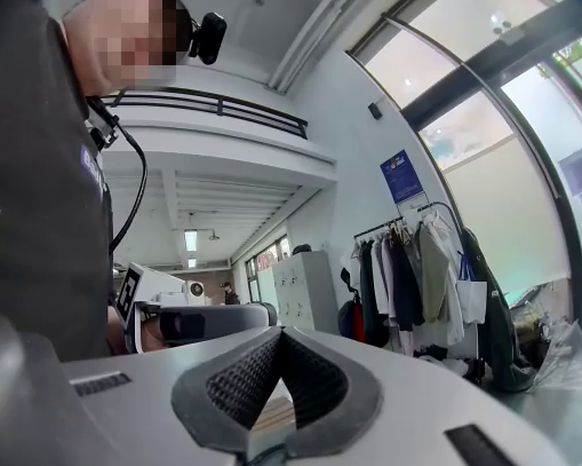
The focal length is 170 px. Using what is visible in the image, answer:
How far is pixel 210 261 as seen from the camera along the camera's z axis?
17.933 ft

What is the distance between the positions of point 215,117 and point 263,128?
0.516 meters

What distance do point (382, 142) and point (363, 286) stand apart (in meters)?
1.487

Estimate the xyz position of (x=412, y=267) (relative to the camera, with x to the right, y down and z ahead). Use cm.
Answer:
(88.9, 23.8, 110.8)

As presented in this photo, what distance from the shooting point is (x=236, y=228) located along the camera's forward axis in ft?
12.454

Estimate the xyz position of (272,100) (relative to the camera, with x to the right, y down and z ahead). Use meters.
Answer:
(-0.308, -2.413, 2.732)

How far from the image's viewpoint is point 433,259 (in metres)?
0.895

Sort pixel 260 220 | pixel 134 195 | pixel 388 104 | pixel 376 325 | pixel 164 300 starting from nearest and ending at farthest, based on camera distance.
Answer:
1. pixel 164 300
2. pixel 376 325
3. pixel 388 104
4. pixel 134 195
5. pixel 260 220

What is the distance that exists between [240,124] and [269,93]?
193.3 centimetres

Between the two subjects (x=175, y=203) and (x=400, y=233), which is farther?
(x=175, y=203)

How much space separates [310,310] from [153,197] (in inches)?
104.18

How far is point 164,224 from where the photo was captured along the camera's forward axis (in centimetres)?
284.7

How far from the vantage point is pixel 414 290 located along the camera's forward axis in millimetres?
1019

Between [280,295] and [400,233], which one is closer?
[400,233]

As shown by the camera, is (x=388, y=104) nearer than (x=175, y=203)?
Yes

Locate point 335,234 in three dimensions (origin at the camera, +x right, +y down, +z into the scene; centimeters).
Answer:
(58.7, 1.1, 224.2)

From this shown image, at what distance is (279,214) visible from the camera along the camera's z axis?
334.7 centimetres

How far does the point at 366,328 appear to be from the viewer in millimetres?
1211

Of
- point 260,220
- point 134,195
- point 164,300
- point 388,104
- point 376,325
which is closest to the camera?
point 164,300

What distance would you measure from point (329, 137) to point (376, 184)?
41.86 inches

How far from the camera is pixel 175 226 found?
2641 mm

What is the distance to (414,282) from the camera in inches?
40.96

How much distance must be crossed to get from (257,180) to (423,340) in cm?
267.5
